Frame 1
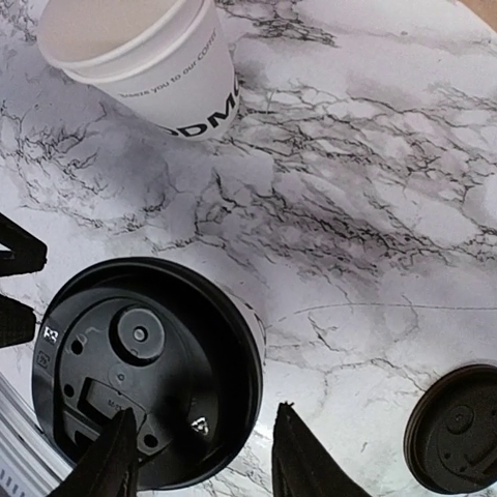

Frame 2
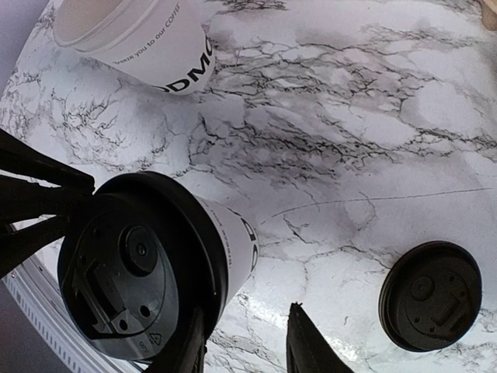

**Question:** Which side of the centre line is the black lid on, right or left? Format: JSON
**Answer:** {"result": "right"}

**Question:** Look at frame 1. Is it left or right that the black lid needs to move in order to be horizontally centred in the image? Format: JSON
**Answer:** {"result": "right"}

